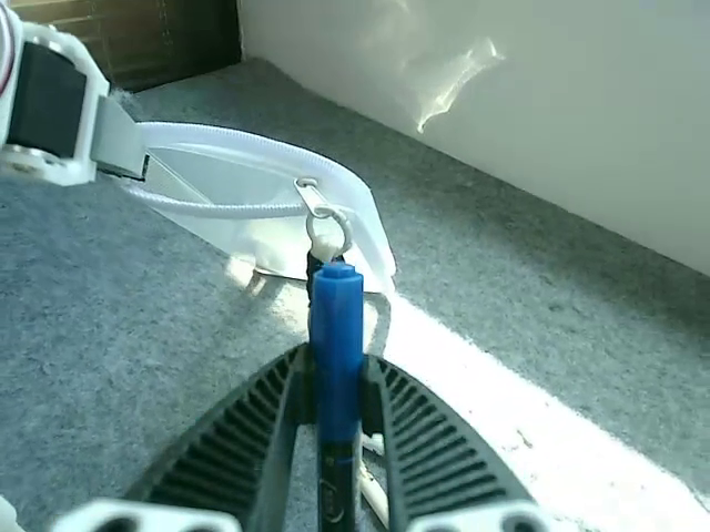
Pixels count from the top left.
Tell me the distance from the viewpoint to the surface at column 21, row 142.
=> 14.8 cm
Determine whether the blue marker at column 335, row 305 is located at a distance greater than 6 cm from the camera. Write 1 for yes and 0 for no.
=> 1
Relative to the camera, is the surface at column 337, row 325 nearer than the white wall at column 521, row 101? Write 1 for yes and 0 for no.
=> 1
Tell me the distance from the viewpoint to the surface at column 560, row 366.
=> 37.5 cm
